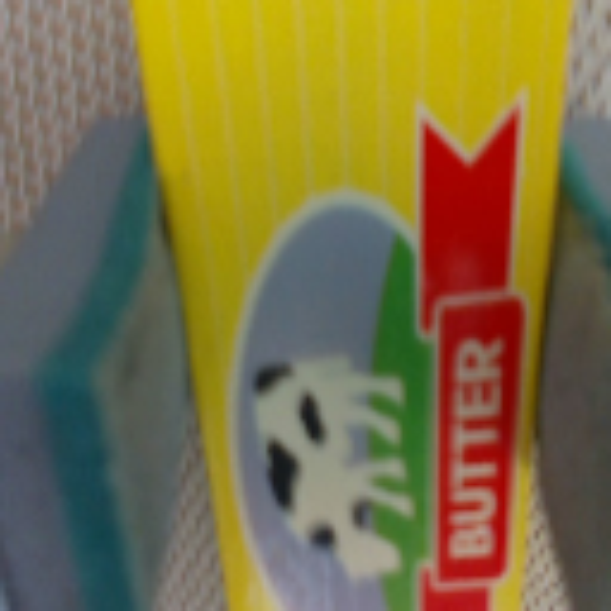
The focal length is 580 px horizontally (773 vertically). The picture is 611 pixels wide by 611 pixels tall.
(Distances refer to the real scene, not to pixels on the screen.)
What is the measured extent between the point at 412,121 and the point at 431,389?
23mm

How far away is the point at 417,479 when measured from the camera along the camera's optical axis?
71 mm

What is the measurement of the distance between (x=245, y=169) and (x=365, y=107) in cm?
1.2

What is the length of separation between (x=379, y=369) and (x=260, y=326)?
1.4 centimetres

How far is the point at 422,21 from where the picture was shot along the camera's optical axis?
53 mm

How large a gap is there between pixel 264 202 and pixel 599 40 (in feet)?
0.213

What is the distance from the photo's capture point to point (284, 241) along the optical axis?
6.0 cm

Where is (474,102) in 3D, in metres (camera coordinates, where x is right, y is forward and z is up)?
(0.016, 0.056, 0.015)

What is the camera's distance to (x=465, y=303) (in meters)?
0.063

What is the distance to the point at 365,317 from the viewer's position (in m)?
0.063

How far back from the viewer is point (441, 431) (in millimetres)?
69

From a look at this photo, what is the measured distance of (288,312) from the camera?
0.207 ft

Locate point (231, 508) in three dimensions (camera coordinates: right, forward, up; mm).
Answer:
(-9, 73, -18)

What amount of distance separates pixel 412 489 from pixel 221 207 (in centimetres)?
3.5

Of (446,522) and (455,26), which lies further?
(446,522)

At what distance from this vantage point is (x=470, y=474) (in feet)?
0.233

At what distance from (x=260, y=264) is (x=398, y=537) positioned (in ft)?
0.107

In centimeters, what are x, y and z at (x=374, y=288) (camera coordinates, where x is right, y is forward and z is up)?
(0.8, 6.2, 0.2)

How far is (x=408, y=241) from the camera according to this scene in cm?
6.0
